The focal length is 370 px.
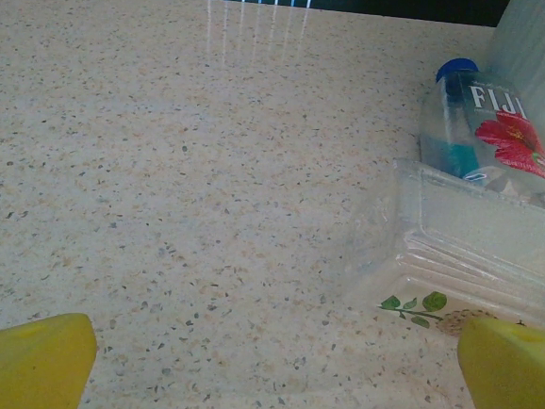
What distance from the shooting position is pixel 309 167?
23.9cm

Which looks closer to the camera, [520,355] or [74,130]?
[520,355]

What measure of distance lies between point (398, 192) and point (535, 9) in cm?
19.2

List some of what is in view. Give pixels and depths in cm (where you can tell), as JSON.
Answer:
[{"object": "clear square bottle", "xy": [478, 249]}, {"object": "FIJI bottle", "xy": [483, 136], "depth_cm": 19.5}]

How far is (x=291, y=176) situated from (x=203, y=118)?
0.08 metres

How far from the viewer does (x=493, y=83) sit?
0.770 feet

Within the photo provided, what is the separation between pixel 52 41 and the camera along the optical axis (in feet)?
0.97

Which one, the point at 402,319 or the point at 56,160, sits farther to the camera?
the point at 56,160

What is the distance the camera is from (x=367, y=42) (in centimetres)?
37.5

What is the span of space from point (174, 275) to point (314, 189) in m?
0.10

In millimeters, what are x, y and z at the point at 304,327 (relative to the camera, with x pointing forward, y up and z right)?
(169, -56, 14)

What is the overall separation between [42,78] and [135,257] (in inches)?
6.86

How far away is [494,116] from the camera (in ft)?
0.68

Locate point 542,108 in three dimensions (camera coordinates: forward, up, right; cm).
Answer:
(23.8, 6.2, 17.6)

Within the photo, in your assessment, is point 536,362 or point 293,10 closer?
point 536,362

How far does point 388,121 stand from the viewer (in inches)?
11.30

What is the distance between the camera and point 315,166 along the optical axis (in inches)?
9.48

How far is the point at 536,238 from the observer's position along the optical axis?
0.485 ft
